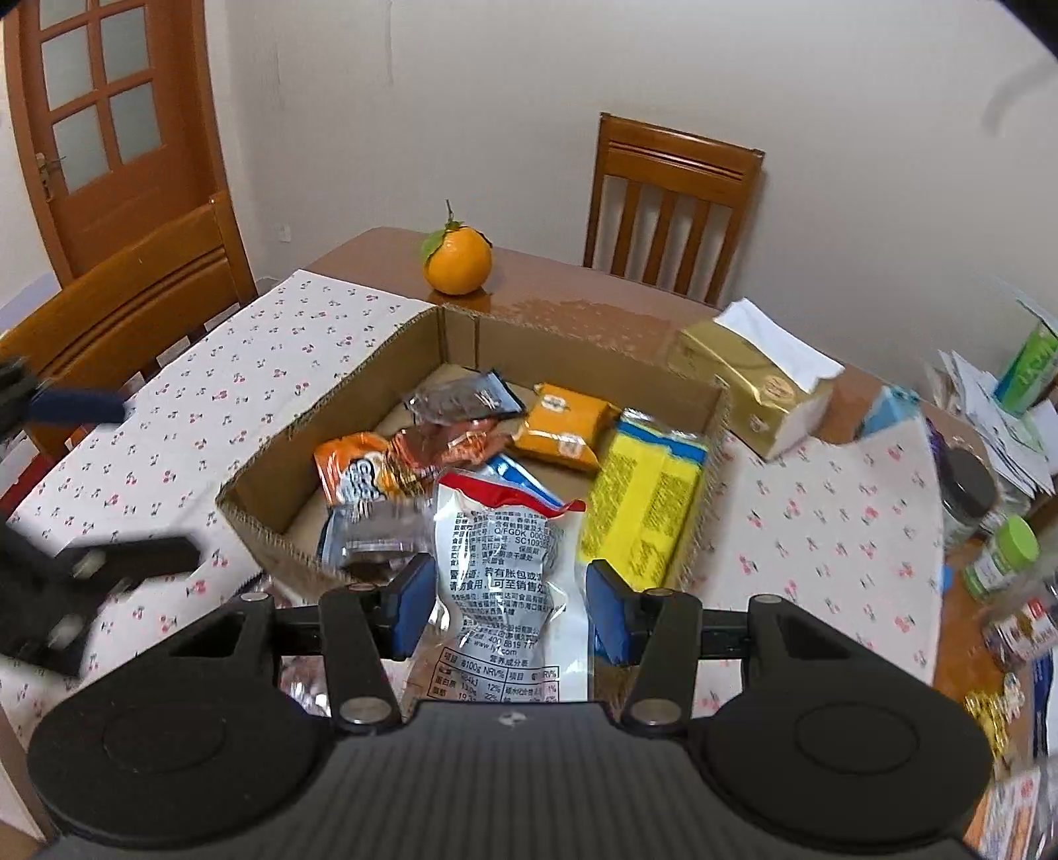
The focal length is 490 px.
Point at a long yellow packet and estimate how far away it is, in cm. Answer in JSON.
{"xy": [637, 503], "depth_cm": 31.1}
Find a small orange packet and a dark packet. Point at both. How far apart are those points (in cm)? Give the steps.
Small orange packet: pixel (561, 434), depth ~ 34.5 cm
Dark packet: pixel (463, 397), depth ~ 38.0 cm
Offset in the image plane ~ 7.8 cm
Depth offset = 38.0 - 34.5 = 3.5 cm
Distance = sqrt(offset in the image plane**2 + depth offset**2) = sqrt(7.8**2 + 3.5**2) = 8.5 cm
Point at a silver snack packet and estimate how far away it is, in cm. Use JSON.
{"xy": [506, 569], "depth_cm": 13.0}
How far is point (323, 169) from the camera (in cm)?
140.7
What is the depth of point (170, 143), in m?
1.254
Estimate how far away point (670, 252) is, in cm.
109.0
